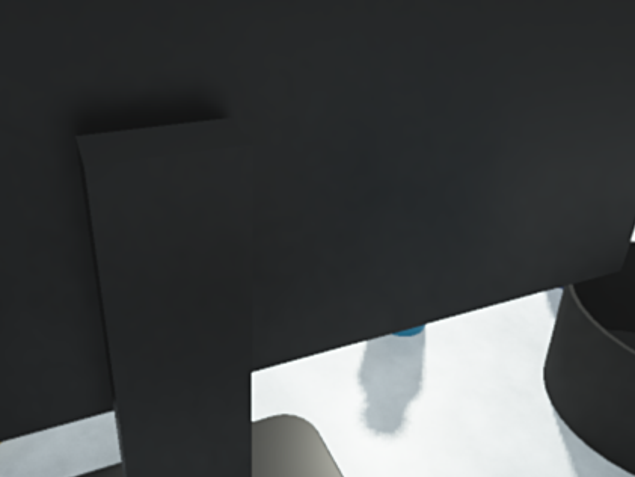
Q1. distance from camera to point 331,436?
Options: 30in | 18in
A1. 18in

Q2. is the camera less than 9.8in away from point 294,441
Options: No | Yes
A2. No

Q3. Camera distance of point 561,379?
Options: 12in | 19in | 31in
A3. 19in

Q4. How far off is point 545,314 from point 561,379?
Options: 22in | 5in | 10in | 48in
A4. 5in

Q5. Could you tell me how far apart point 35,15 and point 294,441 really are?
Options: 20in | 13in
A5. 13in

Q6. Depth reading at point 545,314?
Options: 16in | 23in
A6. 23in

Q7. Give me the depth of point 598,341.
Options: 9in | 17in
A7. 17in

